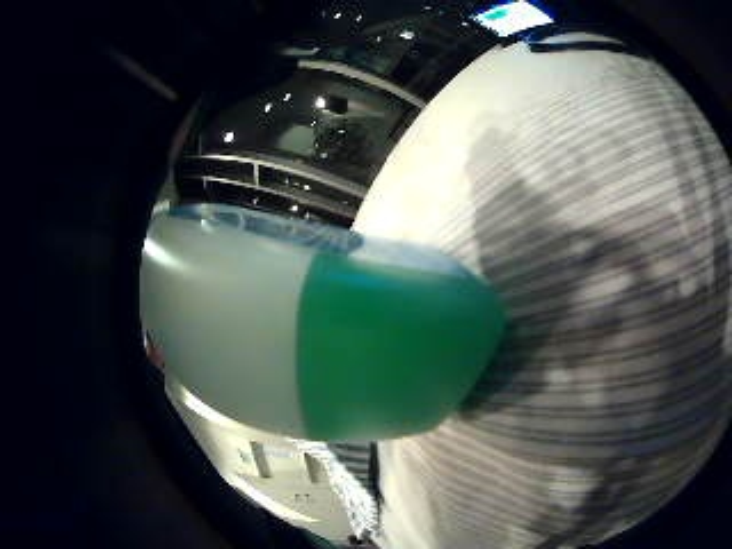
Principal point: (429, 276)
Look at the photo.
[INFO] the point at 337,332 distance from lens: 1.5 in
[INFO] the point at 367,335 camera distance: 1.6 in
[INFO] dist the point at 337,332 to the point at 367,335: 0.3 in
